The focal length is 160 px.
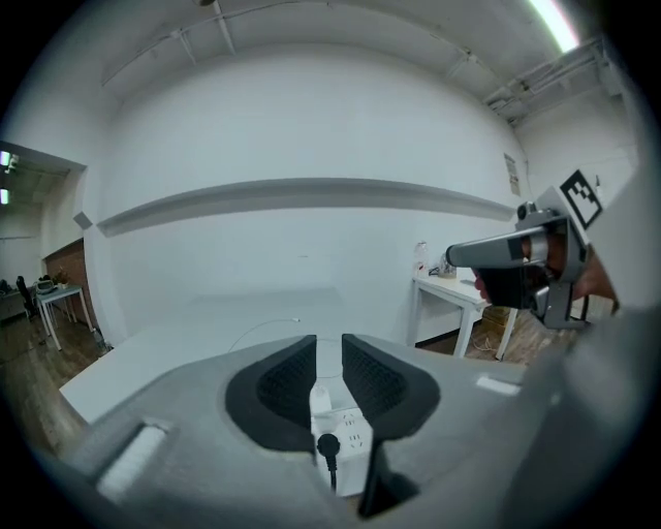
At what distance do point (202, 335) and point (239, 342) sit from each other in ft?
0.60

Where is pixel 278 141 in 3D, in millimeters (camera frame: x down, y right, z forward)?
(-781, -336, 830)

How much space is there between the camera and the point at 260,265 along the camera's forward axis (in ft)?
3.48

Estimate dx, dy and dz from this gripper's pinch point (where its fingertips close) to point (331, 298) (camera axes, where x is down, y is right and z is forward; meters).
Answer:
(0.160, -0.005, 0.792)

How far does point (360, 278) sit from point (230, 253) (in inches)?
38.84

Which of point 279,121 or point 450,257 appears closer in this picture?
point 450,257

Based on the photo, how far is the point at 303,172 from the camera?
0.88 metres

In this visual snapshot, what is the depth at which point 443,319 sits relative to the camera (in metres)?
1.33

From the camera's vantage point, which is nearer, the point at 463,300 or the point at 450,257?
the point at 450,257

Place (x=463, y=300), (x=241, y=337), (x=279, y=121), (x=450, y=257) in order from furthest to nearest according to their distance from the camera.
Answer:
(x=279, y=121), (x=463, y=300), (x=241, y=337), (x=450, y=257)

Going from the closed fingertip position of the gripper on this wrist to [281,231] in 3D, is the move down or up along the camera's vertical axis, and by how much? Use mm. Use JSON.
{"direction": "up", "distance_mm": 265}

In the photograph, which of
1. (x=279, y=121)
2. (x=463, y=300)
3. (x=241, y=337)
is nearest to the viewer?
(x=241, y=337)

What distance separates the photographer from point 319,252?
1.11 metres

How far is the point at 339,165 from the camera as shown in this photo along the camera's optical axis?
89.9 centimetres

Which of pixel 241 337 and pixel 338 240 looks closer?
pixel 241 337

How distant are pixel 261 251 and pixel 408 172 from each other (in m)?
1.20

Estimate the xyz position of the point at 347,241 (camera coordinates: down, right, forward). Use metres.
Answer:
(-0.151, 0.124, 1.122)

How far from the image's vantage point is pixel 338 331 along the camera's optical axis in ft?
1.79

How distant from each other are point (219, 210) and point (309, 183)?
69.4 cm

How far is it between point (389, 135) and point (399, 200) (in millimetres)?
502

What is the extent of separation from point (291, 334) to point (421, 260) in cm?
110.2

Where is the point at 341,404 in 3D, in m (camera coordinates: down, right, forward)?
(0.300, 0.023, 0.259)

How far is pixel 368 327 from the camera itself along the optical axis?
1224 millimetres

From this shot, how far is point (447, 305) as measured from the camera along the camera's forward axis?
51.58 inches

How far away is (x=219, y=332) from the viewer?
0.52 metres

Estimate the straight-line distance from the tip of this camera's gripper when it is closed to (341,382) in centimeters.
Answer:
31.6

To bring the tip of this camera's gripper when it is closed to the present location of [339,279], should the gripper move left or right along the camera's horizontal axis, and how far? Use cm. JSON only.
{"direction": "right", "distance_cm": 5.7}
